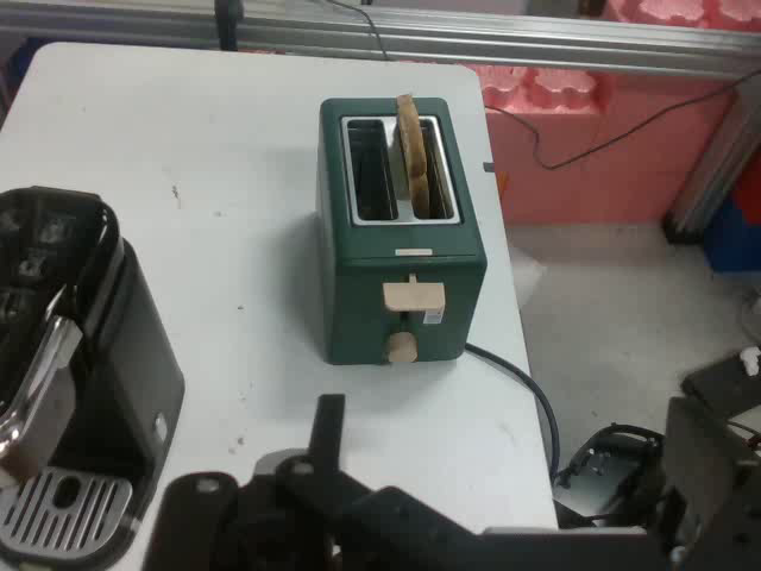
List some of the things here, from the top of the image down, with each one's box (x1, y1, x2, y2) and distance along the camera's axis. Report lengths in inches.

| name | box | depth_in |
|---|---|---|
| pink plastic crate | [470, 65, 731, 224] | 63.6 |
| bread slice | [397, 94, 430, 219] | 24.3 |
| green toaster | [317, 99, 486, 364] | 23.4 |
| black coffee machine | [0, 187, 184, 569] | 19.2 |

